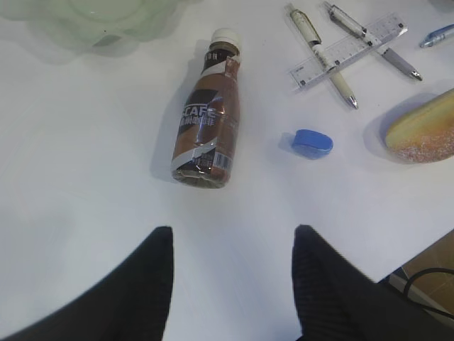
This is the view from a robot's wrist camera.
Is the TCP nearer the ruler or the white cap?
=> the white cap
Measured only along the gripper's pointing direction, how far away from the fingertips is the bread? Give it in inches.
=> approx. 9.5 inches
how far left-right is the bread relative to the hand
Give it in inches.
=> right 7.5 inches
